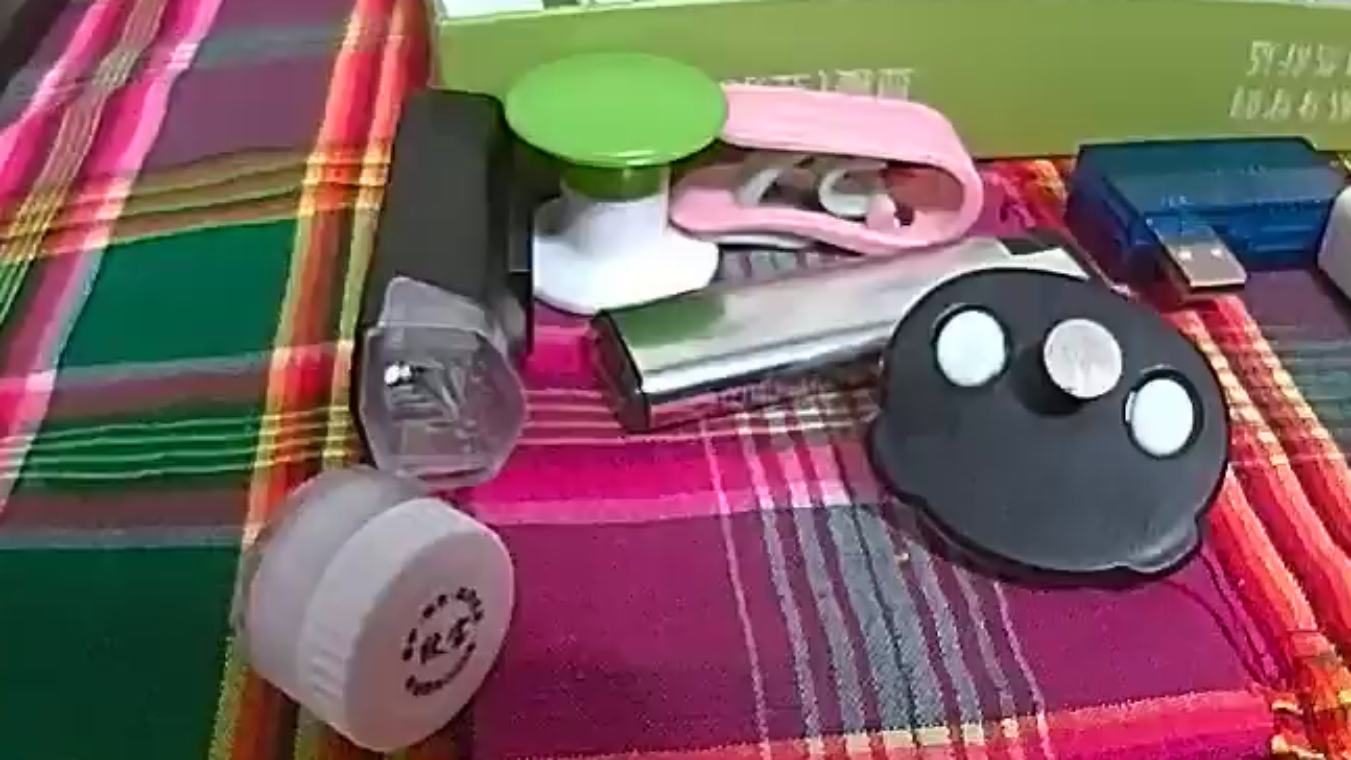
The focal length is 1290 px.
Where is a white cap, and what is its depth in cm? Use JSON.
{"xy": [376, 598], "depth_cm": 12.5}
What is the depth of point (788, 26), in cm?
19.7
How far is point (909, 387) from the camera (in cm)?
15.8
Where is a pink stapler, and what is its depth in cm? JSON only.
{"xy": [863, 174], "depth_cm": 20.3}
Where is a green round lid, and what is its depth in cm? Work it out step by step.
Position in the image: (585, 109)
Endpoints: (506, 113), (723, 113)
Apparent span = 723 - 506 = 217 px
True span ~ 3.2 cm
Distance from the camera = focal length * true span / apparent span = 1290 * 3.2 / 217 = 19.0 cm
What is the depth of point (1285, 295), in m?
0.200
